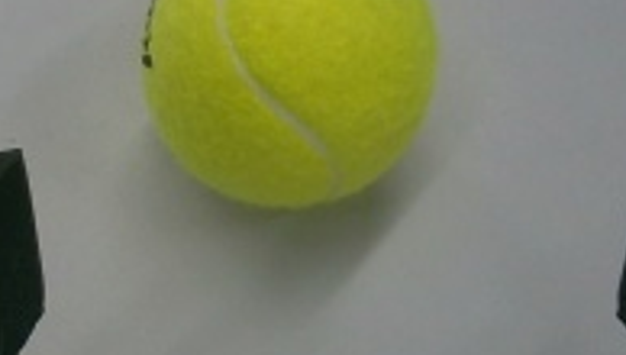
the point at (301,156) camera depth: 14.3 cm
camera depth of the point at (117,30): 20.3 cm
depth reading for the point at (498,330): 17.6 cm
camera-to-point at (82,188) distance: 17.7 cm
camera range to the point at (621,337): 18.1 cm
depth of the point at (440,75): 21.2 cm
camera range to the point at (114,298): 16.4 cm
